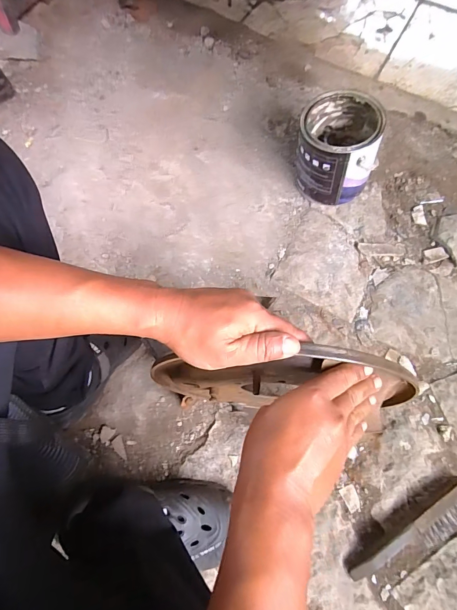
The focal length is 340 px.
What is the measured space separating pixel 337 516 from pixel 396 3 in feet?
3.92

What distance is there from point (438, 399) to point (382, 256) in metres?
0.29

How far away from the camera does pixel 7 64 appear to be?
0.85 metres

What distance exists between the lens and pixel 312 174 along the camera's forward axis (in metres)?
0.66

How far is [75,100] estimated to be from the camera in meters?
0.83

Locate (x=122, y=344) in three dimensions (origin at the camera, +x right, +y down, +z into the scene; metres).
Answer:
(-0.182, 0.068, 0.590)

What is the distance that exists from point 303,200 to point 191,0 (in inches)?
25.67

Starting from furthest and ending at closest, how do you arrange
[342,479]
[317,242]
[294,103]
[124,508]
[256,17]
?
[256,17]
[294,103]
[317,242]
[342,479]
[124,508]

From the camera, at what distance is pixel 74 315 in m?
0.27

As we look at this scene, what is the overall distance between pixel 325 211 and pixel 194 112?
0.39 m

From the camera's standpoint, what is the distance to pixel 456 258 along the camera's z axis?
0.70 metres

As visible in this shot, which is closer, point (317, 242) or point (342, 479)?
point (342, 479)

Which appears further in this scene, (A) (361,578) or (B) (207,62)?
(B) (207,62)

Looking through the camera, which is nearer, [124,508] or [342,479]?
[124,508]

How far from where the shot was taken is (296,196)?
74.4 centimetres

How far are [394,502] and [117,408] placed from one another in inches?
19.33

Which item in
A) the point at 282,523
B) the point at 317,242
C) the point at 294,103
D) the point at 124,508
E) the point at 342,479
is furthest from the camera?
the point at 294,103

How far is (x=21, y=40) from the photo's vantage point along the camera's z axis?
831 millimetres

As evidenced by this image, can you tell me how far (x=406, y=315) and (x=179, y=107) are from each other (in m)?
0.69

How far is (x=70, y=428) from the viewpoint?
592 mm

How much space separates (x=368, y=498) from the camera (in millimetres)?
566

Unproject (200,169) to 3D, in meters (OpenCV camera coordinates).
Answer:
(-0.063, -0.307, 0.781)

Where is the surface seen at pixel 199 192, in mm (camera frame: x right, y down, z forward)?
(-64, -249, 764)
